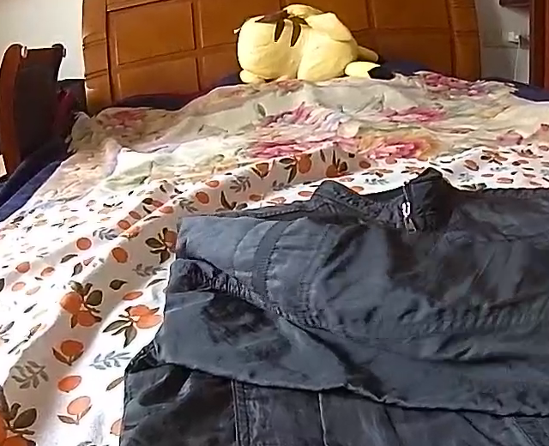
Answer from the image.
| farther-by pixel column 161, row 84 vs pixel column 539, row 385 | 154.4 cm |
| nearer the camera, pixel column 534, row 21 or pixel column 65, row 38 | pixel column 534, row 21 |
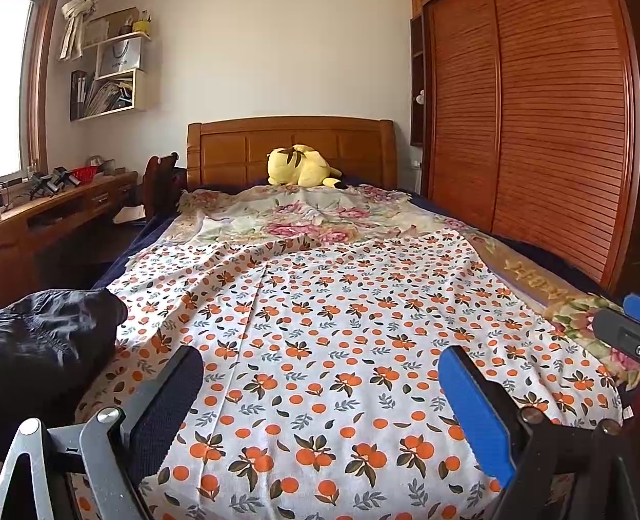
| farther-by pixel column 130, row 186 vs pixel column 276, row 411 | 143.5 cm |
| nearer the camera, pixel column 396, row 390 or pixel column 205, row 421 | pixel column 205, row 421 |
